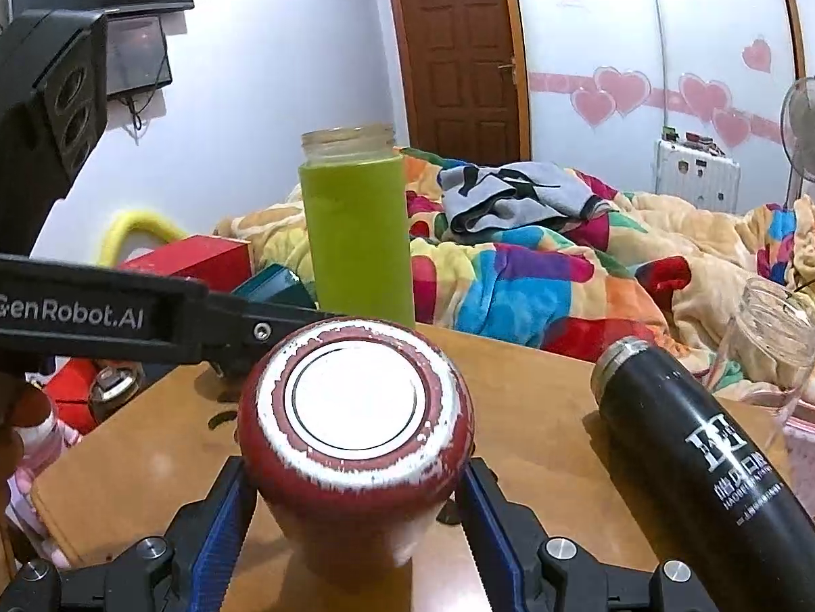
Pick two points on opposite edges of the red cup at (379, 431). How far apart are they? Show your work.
Physical size ≈ 5.5 cm
Edge pixels: (264, 497), (463, 383)
Size in pixels = √((463 − 264)² + (497 − 383)²) = 229 px
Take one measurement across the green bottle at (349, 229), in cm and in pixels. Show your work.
Physical size ≈ 5.9 cm
Edge pixels: (308, 234), (408, 224)
Size in pixels = √((408 − 308)² + (234 − 224)²) = 100 px
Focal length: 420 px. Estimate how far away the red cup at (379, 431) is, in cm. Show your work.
Distance from the camera = focal length × physical size / size in pixels = 420 × 5.5 / 229 = 10.1 cm
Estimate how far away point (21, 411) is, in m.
0.106
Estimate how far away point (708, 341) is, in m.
0.417
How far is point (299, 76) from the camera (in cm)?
173.4
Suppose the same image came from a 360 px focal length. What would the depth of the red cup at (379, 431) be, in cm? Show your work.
Distance from the camera = focal length × physical size / size in pixels = 360 × 5.5 / 229 = 8.6 cm
